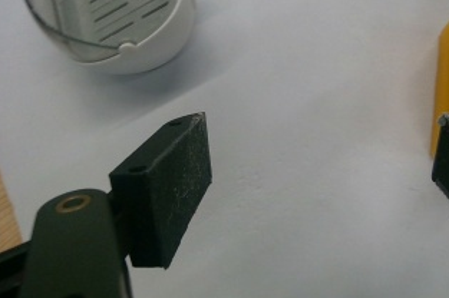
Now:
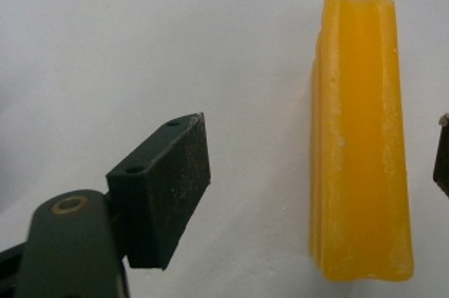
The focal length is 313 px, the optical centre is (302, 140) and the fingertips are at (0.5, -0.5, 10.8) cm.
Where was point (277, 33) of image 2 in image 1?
[417, 2]
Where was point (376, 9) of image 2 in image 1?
out of view
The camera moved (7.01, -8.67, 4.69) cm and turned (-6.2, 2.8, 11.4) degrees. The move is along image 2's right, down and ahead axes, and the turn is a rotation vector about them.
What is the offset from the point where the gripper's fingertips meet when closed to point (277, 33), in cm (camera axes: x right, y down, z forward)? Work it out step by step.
Match in image 1: (417, 2)
Lens distortion: small
With the camera's turn undone = (417, 2) rotated by (6.2, -2.8, -11.4) degrees = (372, -58)
Parallax in x = 372 − 277 = 95 px
Pixels from centre = 372 − 302 = 70 px
Depth = (focal length × move right − pixels from centre × move ahead) / parallax = (313 × 7.01 − 70 × 4.69) / 95 = (2194.13 − 328.3) / 95 = 1865.83 / 95 = 19.6 cm
Right of the camera = (x − centre x) × depth / focal length = (277 − 302) × 19.6 / 313 = -1.6 cm
Down from the camera = (y − centre y) × depth / focal length = (33 − 140) × 19.6 / 313 = -6.7 cm
Offset = (right, down, depth) − fingertips = (-1.6, -6.7, 19.6) − (0.5, -0.5, 10.8) = (-2.1, -6.2, 8.8) cm
Would closing now pinch that exact spot? no
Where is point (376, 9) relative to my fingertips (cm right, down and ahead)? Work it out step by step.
Match in image 1: out of view, so can't triangulate
Depth by eye ≈ 12.5 cm
Right of the camera = (x − centre x) × depth / focal length = (376 − 302) × 12.5 / 313 = 3.0 cm
Down from the camera = (y − centre y) × depth / focal length = (9 − 140) × 12.5 / 313 = -5.2 cm
Offset = (right, down, depth) − fingertips = (3.0, -5.2, 12.5) − (0.5, -0.5, 10.8) = (2.5, -4.7, 1.7) cm
Would closing now pinch that exact spot? no
